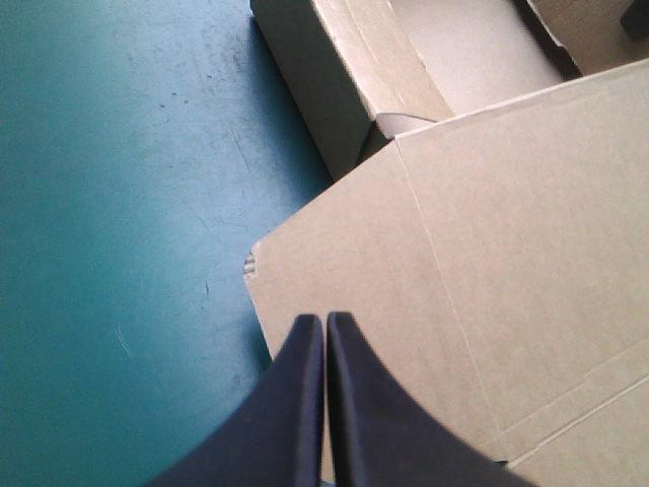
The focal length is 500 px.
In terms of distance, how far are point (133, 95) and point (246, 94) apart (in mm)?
78

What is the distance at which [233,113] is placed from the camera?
0.357 m

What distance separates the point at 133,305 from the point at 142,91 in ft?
0.499

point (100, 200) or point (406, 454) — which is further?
point (100, 200)

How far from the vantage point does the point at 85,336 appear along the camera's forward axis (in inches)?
11.18

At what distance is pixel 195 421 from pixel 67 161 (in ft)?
0.594

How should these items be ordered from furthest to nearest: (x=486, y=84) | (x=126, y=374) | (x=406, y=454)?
(x=486, y=84)
(x=126, y=374)
(x=406, y=454)

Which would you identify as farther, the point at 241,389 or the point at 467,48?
the point at 467,48

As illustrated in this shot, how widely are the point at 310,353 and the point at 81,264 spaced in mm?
248

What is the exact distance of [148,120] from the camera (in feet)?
1.132

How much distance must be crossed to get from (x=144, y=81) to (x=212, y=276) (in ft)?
0.499

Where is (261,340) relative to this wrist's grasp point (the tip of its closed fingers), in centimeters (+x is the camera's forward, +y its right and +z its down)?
(17.9, -3.7, 4.1)

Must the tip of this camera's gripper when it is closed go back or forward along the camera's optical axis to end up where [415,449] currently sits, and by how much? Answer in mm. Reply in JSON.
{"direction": "back", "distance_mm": 55}

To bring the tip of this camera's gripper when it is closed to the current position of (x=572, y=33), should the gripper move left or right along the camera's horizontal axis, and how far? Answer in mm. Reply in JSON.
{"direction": "right", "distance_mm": 209}

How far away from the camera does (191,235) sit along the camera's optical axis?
1.040 feet

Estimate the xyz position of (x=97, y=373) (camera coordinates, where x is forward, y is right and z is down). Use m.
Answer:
(0.277, -0.122, 0.085)

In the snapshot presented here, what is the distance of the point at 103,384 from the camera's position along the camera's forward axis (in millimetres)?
276

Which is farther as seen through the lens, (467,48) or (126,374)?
(467,48)

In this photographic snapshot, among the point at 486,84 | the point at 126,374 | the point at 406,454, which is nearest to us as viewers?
the point at 406,454

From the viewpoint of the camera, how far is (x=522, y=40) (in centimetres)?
42.3

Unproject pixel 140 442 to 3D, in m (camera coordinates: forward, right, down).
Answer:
(0.267, -0.095, 0.118)

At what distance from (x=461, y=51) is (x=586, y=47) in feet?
0.344

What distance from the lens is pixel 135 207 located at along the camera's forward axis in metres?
0.319

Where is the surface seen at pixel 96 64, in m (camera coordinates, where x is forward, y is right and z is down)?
(0.355, -0.157, -0.108)

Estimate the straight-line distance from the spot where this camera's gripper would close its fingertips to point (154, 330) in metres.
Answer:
0.199

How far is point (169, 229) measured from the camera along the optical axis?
1.039 ft

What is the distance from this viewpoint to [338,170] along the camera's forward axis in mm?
330
